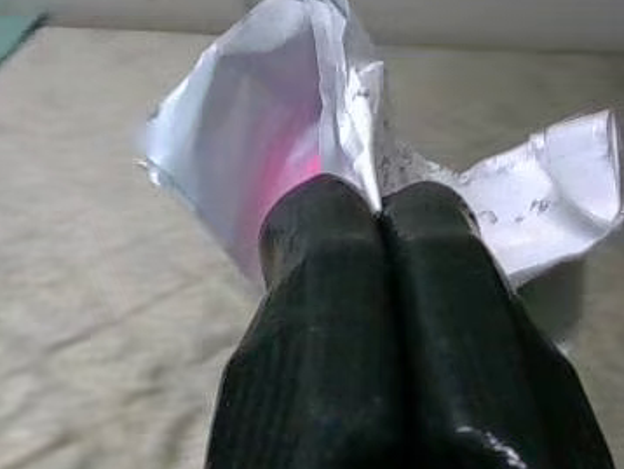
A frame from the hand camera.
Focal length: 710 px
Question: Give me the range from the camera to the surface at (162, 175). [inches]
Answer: about 5.2 inches

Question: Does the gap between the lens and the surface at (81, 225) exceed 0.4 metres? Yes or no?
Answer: yes

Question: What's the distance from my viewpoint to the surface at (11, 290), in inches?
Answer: about 27.3 inches

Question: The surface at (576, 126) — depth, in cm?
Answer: about 13.3 centimetres

